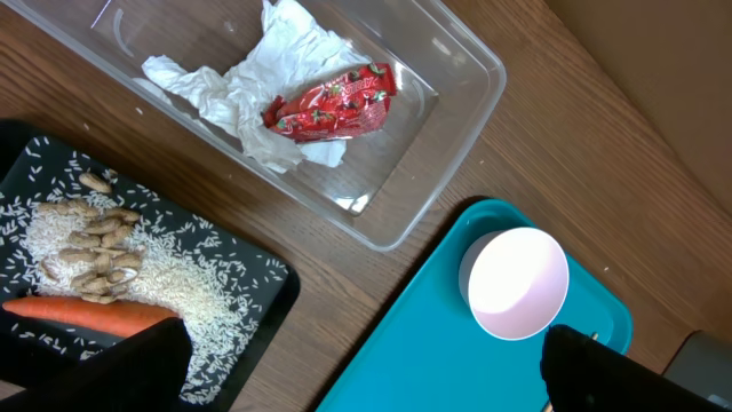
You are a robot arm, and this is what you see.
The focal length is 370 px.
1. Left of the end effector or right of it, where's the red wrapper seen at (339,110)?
Left
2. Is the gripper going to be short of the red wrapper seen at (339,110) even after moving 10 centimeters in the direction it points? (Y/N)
Y
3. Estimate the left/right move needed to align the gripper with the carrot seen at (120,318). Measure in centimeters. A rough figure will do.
22 centimeters to the left
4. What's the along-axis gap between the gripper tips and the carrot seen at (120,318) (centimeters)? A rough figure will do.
17 centimeters
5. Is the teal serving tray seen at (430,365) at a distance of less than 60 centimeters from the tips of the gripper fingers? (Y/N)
Y
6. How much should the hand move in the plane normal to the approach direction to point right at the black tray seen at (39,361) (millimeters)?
288 millimeters to the left, 191 millimeters down
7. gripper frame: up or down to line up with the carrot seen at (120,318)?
Down
